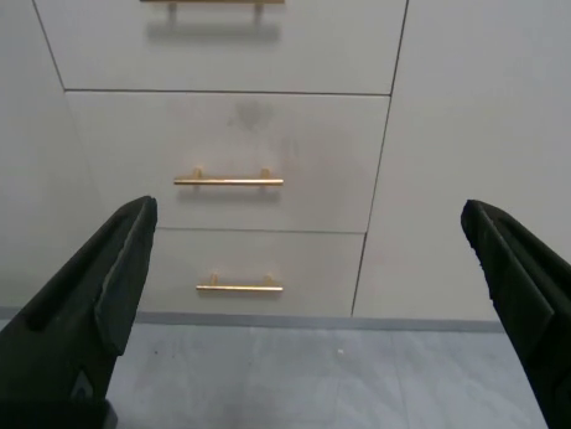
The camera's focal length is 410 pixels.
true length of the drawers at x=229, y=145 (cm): 39
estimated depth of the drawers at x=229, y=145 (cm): 53
